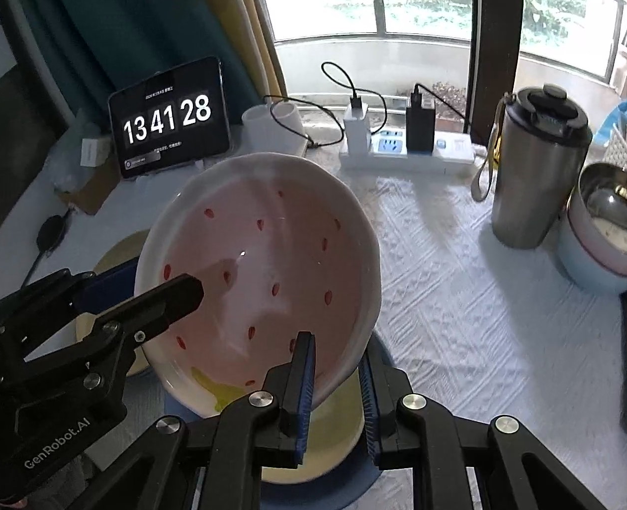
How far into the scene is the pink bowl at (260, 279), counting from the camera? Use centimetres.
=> 17.2 centimetres
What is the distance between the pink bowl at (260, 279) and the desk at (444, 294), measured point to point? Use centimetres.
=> 18.9 centimetres
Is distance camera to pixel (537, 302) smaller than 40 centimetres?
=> Yes
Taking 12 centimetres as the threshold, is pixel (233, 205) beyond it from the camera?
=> Yes
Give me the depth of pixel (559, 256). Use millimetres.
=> 262 millimetres
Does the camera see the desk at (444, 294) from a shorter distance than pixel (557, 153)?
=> No
